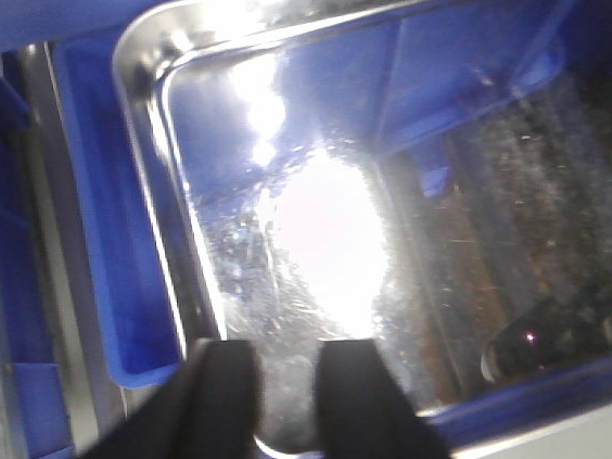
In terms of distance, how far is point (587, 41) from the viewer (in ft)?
0.860

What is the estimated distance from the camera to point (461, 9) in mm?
261

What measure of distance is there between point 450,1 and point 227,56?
0.109 metres

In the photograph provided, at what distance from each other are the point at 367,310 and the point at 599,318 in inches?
3.71

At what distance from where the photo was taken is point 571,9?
0.260 meters

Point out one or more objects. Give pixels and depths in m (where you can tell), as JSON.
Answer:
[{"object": "silver tray", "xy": [138, 102], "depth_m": 0.235}, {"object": "blue bin", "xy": [109, 254]}]

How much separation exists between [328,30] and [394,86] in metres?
0.046

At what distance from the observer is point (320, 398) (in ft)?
0.328

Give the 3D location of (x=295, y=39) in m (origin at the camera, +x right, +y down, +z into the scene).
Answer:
(-0.005, -0.090, 0.252)

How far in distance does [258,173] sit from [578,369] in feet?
0.523

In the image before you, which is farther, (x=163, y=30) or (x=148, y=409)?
(x=163, y=30)

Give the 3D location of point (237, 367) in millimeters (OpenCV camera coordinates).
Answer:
(-14, 27, 106)

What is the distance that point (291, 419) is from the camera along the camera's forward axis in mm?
236

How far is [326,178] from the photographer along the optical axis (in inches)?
10.52

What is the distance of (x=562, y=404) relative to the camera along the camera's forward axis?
210 mm

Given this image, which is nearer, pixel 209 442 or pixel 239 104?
pixel 209 442

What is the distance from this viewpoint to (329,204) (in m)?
0.259
